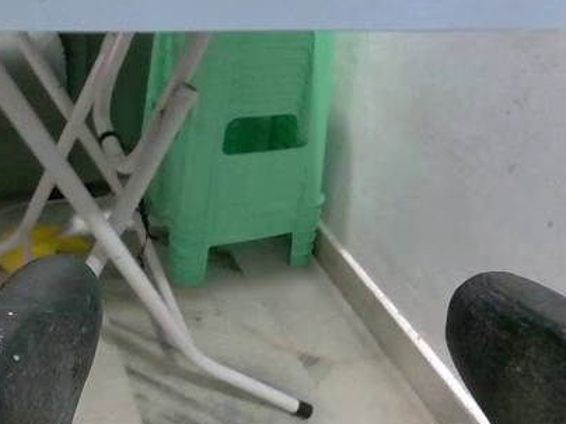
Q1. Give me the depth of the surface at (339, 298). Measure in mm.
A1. 1217mm

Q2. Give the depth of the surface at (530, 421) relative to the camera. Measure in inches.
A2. 3.2in

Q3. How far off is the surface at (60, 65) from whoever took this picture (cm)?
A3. 112.3cm

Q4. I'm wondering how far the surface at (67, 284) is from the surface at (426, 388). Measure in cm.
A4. 102.4cm

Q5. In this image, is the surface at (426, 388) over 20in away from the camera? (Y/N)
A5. Y

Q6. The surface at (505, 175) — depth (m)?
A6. 0.862m

